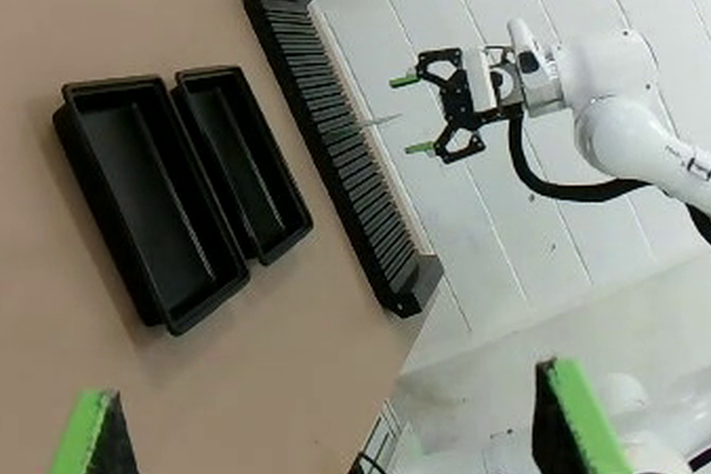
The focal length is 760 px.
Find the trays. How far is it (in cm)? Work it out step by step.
Location: (148, 199)
Opposite edges: (99, 82), (204, 317)
Size in pixels = √((204 - 99)² + (317 - 82)²) = 257 px
Physical size ≈ 19.2 cm
Depth = focal length · physical size / size in pixels = 760 · 19.2 / 257 = 56.8 cm
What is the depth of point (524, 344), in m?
2.10
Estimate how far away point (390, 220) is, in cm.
105.2
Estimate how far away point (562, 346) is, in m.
2.08
